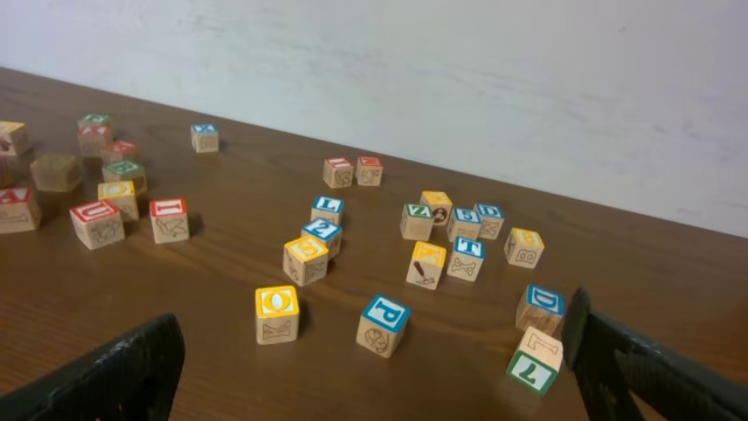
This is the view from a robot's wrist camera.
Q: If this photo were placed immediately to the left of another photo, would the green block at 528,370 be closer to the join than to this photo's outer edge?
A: Yes.
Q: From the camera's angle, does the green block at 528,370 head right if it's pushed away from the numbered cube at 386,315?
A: Yes.
